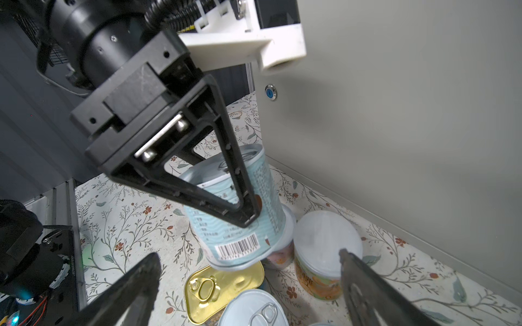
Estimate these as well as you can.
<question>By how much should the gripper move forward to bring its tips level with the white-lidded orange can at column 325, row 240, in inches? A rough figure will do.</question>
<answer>3 in</answer>
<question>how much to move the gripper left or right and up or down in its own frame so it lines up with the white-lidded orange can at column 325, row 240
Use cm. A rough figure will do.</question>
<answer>right: 9 cm, then down: 9 cm</answer>
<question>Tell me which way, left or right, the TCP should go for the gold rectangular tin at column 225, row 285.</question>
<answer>left</answer>
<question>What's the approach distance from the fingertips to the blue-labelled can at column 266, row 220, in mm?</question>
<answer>31 mm</answer>
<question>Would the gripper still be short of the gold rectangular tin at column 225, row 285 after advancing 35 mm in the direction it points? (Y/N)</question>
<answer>Y</answer>
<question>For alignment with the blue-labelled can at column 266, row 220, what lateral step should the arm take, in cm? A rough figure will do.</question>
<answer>right: 1 cm</answer>
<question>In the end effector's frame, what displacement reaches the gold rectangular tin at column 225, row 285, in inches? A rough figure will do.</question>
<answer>left: 1 in, then down: 6 in, then forward: 3 in</answer>
